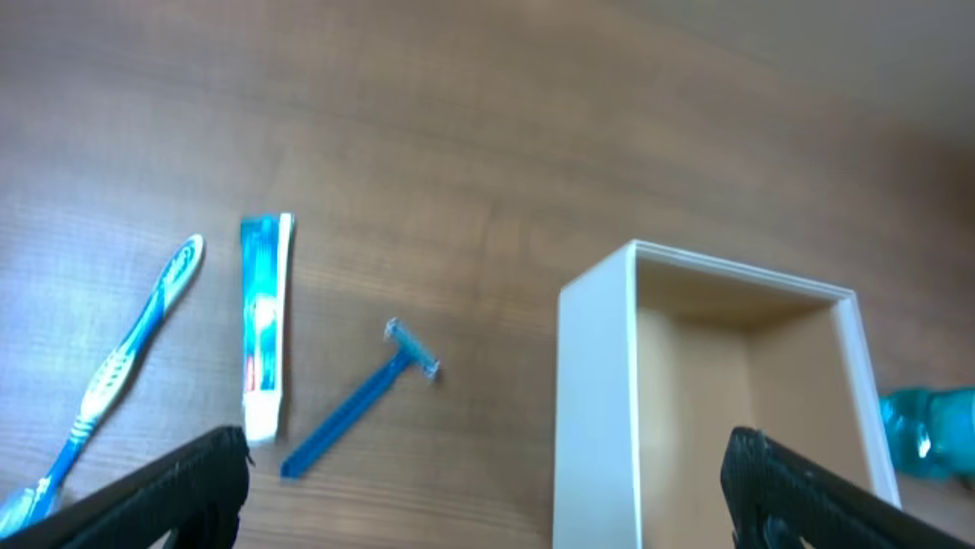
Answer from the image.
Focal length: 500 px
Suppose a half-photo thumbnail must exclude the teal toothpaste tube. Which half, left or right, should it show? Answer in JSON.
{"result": "right"}
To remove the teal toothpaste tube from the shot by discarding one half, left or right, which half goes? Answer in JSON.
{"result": "left"}
